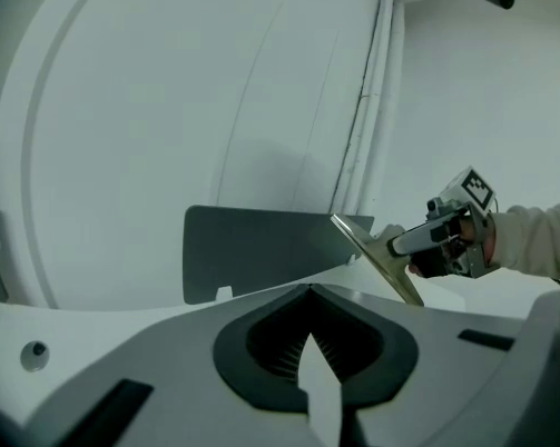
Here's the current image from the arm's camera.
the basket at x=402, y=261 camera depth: Not in frame.
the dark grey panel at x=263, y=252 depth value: 18 inches.
